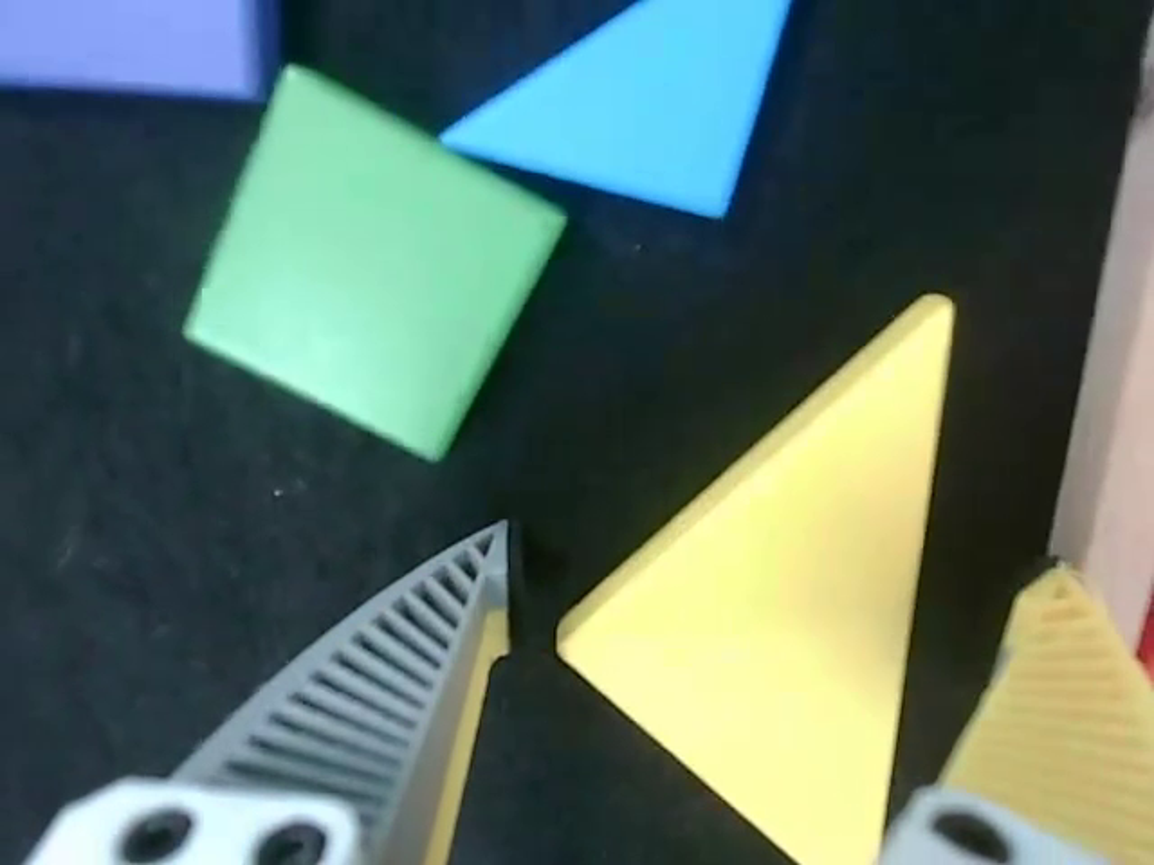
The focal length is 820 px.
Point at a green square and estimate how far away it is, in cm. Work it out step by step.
Pixel: (379, 262)
Edge pixels: (234, 198), (505, 333)
Span in pixels = sqrt((505 - 234)^2 + (333 - 198)^2) = 303 px
True span ≈ 3.4 cm
Depth = focal length * true span / span in pixels = 820 * 3.4 / 303 = 9.2 cm
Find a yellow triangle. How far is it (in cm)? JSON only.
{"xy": [747, 638], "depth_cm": 11.6}
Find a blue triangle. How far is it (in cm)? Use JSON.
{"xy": [642, 112], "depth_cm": 9.1}
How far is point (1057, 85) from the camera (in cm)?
9.6
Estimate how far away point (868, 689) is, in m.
0.12
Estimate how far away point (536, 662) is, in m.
0.12
